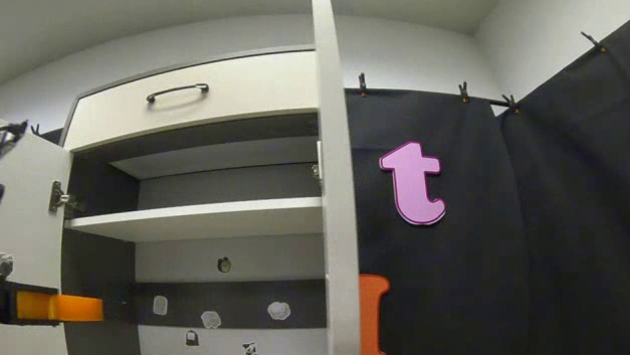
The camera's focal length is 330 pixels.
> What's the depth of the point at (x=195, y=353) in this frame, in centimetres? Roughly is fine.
Around 61cm
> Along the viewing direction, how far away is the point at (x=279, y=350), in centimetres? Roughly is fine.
Around 61cm
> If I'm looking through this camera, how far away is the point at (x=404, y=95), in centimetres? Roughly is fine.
Around 109cm
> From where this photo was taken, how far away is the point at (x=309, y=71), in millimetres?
Around 523mm
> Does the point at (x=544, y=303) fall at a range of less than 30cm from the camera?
No
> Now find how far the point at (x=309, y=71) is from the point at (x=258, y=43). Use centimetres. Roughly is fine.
Around 145cm
